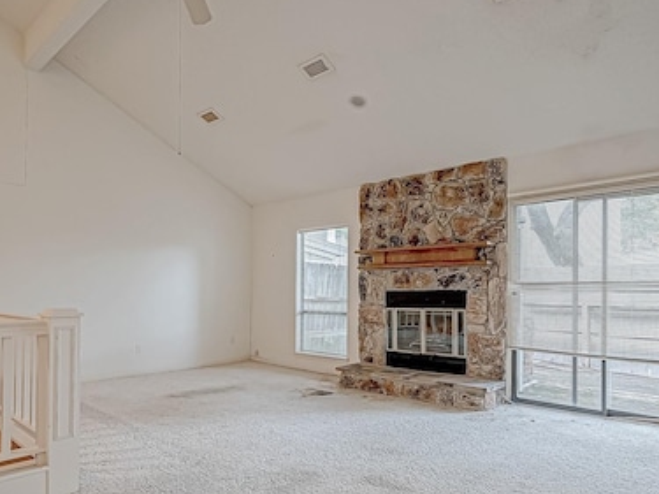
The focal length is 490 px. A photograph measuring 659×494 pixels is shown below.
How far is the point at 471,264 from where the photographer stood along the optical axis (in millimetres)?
5315

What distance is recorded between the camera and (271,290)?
7.12 m

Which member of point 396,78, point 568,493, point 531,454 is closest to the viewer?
point 568,493

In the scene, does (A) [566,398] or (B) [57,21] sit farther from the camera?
(A) [566,398]

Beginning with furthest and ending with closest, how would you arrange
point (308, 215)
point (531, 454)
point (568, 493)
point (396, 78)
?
point (308, 215)
point (396, 78)
point (531, 454)
point (568, 493)

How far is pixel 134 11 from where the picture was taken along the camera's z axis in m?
4.42

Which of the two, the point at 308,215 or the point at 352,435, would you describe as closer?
the point at 352,435

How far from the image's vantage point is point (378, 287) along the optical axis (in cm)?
607

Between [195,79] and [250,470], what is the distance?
3.98 metres

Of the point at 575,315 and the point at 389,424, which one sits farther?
the point at 575,315

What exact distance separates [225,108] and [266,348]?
3.50 meters

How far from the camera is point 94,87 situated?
5.54m

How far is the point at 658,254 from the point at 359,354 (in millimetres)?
3032

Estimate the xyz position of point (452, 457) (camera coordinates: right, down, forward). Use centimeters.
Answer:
(79, 142, 345)

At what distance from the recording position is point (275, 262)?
7119mm

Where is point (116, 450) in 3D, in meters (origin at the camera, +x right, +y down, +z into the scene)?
(-1.48, 1.42, 3.14)

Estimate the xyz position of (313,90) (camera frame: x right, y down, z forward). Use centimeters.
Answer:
(-19, -153, 493)

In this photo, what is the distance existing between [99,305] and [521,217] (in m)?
4.72

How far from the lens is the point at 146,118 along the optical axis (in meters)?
5.90

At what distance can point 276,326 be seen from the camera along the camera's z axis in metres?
7.00

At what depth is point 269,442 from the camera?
3.54 m

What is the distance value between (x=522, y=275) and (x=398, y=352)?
1.57m

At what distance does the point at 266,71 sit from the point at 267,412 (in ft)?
10.7
